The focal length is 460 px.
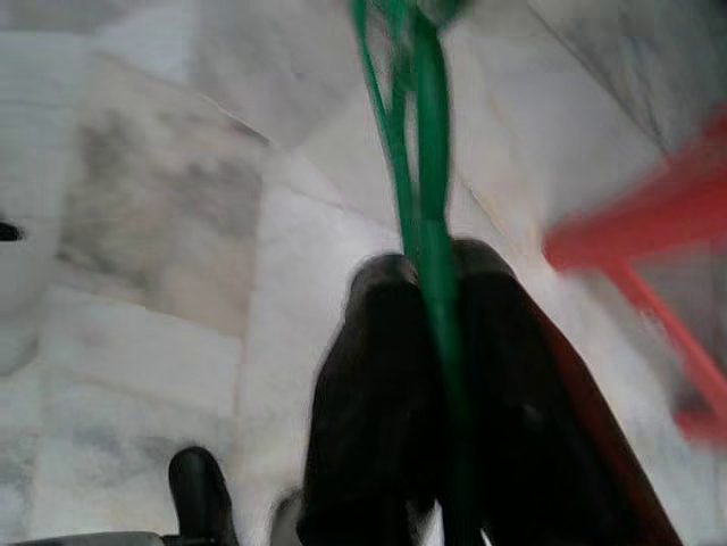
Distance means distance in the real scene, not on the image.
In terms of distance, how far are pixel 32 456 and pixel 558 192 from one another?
2.784ft

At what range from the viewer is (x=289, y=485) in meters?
0.625

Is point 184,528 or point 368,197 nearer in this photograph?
point 184,528

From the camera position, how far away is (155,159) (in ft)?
2.342

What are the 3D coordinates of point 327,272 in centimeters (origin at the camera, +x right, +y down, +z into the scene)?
(-4.9, 0.8, 66.3)

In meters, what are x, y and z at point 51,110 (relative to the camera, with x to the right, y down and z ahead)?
(-0.549, -0.275, 0.808)

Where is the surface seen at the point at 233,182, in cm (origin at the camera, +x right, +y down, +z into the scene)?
(-19.3, -12.7, 69.0)

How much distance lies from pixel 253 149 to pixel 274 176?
0.055 meters

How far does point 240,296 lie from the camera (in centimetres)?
66.7

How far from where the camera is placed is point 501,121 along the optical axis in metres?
0.685

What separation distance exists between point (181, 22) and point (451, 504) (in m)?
0.890

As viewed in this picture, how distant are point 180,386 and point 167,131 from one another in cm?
39.3

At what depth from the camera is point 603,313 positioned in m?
0.628

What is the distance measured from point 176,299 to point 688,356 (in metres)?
0.657

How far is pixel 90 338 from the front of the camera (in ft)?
2.208

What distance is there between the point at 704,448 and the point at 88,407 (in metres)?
0.853

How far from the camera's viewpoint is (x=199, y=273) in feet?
2.215

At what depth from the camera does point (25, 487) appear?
2.135ft

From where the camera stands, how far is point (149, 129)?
73.0 centimetres

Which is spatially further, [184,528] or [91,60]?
[91,60]

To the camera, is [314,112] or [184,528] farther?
[314,112]
